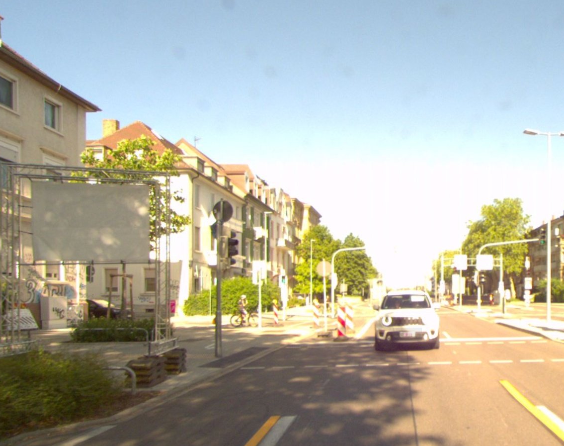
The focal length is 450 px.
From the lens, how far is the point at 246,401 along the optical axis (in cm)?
757

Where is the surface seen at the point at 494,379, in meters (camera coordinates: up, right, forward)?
(-2.92, 3.96, 7.60)

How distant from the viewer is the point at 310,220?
79565 mm

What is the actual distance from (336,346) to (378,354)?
294cm

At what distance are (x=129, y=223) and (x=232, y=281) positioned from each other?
30.2 metres

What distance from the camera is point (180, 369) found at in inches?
397

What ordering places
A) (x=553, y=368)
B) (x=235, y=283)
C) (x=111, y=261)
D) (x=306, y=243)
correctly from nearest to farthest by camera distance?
1. (x=553, y=368)
2. (x=111, y=261)
3. (x=235, y=283)
4. (x=306, y=243)

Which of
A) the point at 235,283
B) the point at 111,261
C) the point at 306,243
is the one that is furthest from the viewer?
the point at 306,243

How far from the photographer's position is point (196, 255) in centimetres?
4036

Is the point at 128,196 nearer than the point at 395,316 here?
Yes

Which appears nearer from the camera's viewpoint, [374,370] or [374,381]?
[374,381]

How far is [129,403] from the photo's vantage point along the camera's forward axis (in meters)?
7.89

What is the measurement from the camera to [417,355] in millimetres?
11408

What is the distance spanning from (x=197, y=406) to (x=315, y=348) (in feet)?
23.4

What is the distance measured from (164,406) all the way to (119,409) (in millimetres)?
601

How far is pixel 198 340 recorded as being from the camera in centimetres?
1789

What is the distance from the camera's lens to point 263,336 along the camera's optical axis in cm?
1895

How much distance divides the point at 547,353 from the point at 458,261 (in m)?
53.0

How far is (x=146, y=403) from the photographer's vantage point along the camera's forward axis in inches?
319

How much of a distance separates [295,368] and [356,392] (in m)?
3.16

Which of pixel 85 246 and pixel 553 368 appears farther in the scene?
pixel 85 246

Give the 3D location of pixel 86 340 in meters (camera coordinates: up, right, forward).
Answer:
(-3.77, -5.72, 16.06)

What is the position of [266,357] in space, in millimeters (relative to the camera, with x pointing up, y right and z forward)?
(-3705, -376, 12814)
